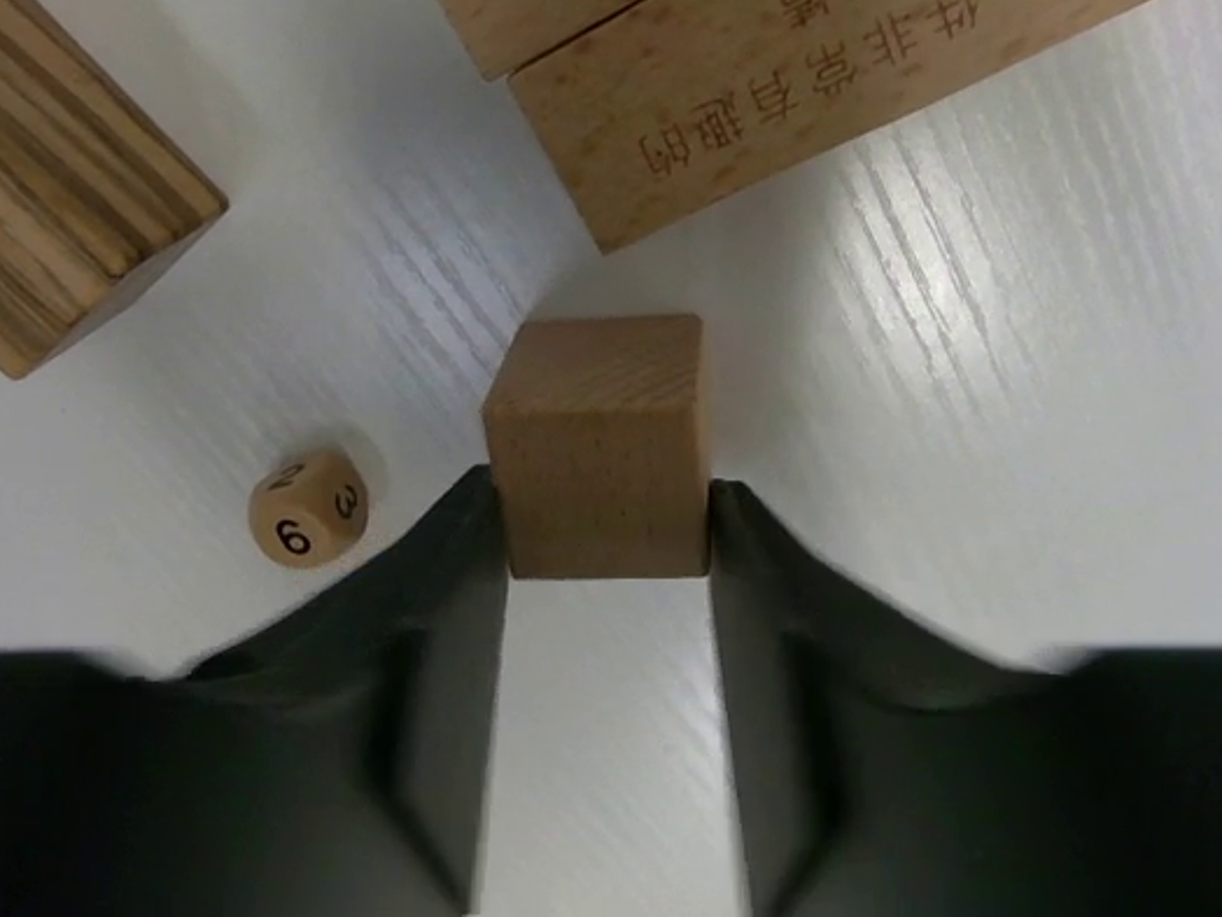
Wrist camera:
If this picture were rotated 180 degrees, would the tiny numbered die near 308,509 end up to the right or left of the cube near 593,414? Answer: Right.
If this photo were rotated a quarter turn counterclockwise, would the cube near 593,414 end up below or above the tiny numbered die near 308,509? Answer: Above.
